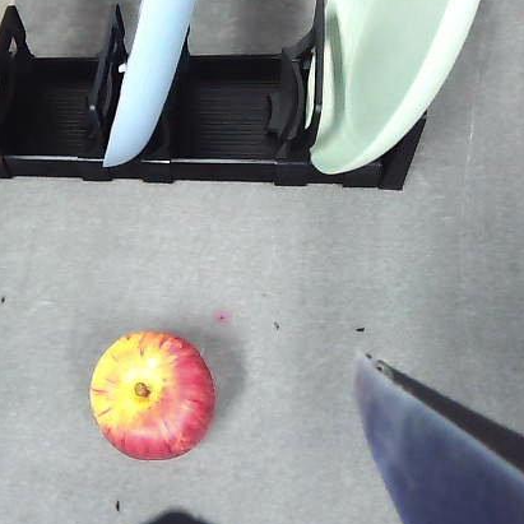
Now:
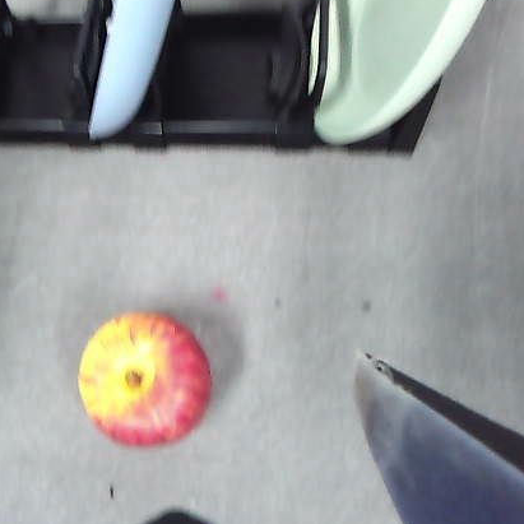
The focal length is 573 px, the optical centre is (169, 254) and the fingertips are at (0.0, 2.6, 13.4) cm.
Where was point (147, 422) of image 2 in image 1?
[154, 431]
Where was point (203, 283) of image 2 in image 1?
[206, 307]
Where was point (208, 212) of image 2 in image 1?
[212, 240]
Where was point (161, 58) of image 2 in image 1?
[170, 97]
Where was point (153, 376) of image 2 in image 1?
[160, 388]
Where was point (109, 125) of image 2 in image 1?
[121, 156]
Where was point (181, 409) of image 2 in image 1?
[187, 420]
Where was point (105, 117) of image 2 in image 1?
[118, 149]
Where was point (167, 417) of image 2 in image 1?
[174, 427]
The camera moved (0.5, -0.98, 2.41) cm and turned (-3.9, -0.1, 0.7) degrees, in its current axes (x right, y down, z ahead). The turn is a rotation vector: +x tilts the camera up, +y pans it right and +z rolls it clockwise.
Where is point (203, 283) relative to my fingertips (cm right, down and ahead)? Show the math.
In image 1: (206, 307)
Lens distortion: small
Corrected for the turn = (206, 307) rotated by (3.9, 0.1, -0.7) degrees = (207, 267)
Disparity in y = 267 − 283 = -16 px
Pixels from centre = 267 − 254 = 13 px
Depth = (focal length × move down − pixels from centre × move ahead) / disparity = (573 × (-0.98) − 13 × 2.41) / (-16) = (-561.54 − 31.33) / (-16) = -592.87 / (-16) = 37.1 cm
Right of the camera = (x − centre x) × depth / focal length = (203 − 169) × 37.1 / 573 = 2.2 cm
Down from the camera = (y − centre y) × depth / focal length = (283 − 254) × 37.1 / 573 = 1.9 cm
From the fingertips = (right, down, depth) − fingertips = (2.2, 1.9, 37.1) − (0.0, 2.6, 13.4) = (2.2, -0.7, 23.7) cm
Between the fingers? no
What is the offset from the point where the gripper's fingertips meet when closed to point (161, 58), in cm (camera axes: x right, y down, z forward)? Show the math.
In image 1: (170, 97)
Lens distortion: small
Corrected for the turn = (170, 97) rotated by (3.9, 0.1, -0.7) degrees = (169, 54)
Disparity in x = 169 − 161 = 8 px, too small to triangulate
Estimated depth ≈ 35.6 cm
Right of the camera = (x − centre x) × depth / focal length = (161 − 169) × 35.6 / 573 = -0.5 cm
Down from the camera = (y − centre y) × depth / focal length = (58 − 254) × 35.6 / 573 = -12.2 cm
From the fingertips = (right, down, depth) − fingertips = (-0.5, -12.2, 35.6) − (0.0, 2.6, 13.4) = (-0.5, -14.8, 22.2) cm
Between the fingers? no
